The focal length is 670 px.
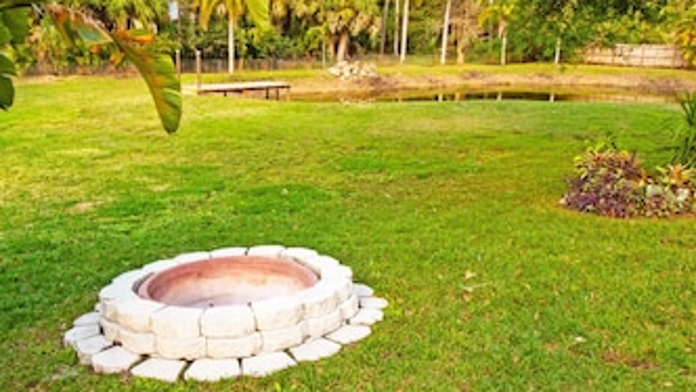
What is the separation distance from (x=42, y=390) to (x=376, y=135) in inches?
358

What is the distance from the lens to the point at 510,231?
6112mm

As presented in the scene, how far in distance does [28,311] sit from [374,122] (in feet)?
32.2

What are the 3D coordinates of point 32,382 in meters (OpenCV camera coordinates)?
(-1.70, 1.00, 3.49)

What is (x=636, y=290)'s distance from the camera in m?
4.71

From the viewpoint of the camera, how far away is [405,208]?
23.0 ft

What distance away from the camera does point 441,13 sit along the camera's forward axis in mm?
36810

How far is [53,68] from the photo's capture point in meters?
25.0

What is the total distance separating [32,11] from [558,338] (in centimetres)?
325

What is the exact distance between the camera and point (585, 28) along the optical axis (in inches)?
327

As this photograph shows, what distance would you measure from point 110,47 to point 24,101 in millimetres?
16106

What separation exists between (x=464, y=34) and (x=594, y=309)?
104 feet

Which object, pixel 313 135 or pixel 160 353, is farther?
pixel 313 135

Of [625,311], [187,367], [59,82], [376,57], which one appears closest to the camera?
[187,367]

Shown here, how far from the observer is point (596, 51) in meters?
32.6

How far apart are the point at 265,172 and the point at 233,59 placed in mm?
22037

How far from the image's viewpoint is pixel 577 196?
6.90 meters

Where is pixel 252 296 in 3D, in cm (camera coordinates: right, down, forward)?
(-66, 69, 455)

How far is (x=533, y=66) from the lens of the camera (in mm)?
29799

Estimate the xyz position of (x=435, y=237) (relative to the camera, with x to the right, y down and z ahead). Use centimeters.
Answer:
(76, 38, 597)

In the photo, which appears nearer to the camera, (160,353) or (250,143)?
(160,353)

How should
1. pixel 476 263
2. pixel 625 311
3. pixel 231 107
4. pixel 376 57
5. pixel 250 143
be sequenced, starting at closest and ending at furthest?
pixel 625 311 → pixel 476 263 → pixel 250 143 → pixel 231 107 → pixel 376 57

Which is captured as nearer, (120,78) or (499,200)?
(499,200)
